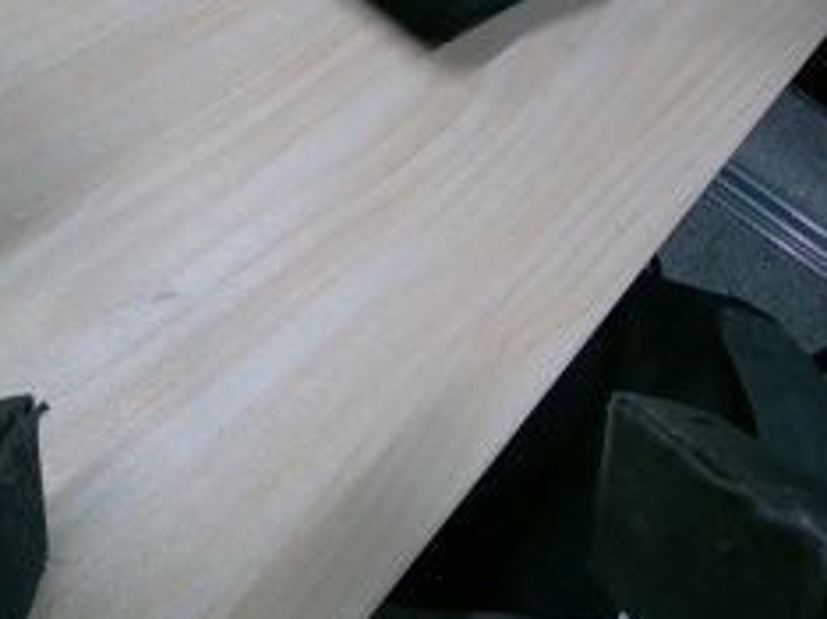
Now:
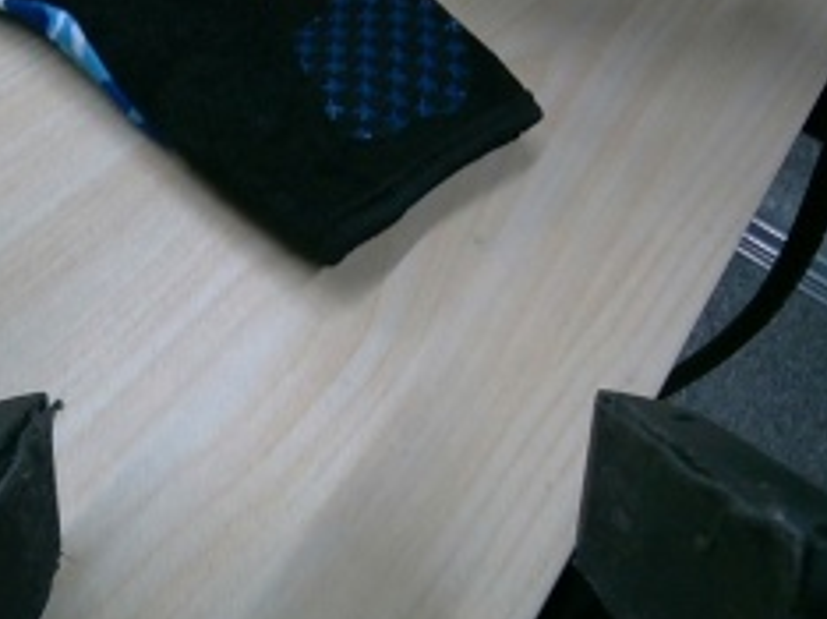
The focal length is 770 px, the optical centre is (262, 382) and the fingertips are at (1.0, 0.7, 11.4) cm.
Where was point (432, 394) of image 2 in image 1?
[525, 153]
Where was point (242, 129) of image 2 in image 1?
out of view
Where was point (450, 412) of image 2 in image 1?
[541, 165]
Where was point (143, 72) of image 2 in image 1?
out of view
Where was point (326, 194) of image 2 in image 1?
out of view
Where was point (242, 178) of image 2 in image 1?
out of view
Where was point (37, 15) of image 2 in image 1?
out of view
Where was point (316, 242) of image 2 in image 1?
[436, 17]
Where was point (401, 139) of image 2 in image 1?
out of view
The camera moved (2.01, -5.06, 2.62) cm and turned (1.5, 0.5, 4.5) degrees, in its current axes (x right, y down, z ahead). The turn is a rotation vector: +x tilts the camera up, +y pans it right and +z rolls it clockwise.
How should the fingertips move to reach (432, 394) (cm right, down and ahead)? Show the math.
In image 1: (525, 153)
Lens distortion: small
Corrected for the turn = (525, 153) rotated by (-1.5, -0.5, -4.5) degrees = (498, 156)
Parallax in y = 156 - 394 = -238 px
Pixels from centre = 156 - 382 = -226 px
Depth = (focal length * move down - pixels from centre * move ahead) / parallax = (770 * (-5.06) - (-226) * 2.62) / (-238) = (-3896.2 - (-592.12)) / (-238) = -3304.08 / (-238) = 13.9 cm
Right of the camera = (x - centre x) * depth / focal length = (432 - 262) * 13.9 / 770 = 3.1 cm
Down from the camera = (y - centre y) * depth / focal length = (394 - 382) * 13.9 / 770 = 0.2 cm
Offset = (right, down, depth) - fingertips = (3.1, 0.2, 13.9) - (1.0, 0.7, 11.4) = (2.1, -0.5, 2.5) cm
If I closed now, would that point be between the fingertips? no
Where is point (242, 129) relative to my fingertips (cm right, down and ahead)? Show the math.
In image 1: out of view, so can't triangulate
Estimated depth ≈ 14.6 cm
Right of the camera = (x - centre x) * depth / focal length = (242 - 262) * 14.6 / 770 = -0.4 cm
Down from the camera = (y - centre y) * depth / focal length = (129 - 382) * 14.6 / 770 = -4.8 cm
Offset = (right, down, depth) - fingertips = (-0.4, -4.8, 14.6) - (1.0, 0.7, 11.4) = (-1.4, -5.5, 3.2) cm
If I closed now, would that point be between the fingertips? no
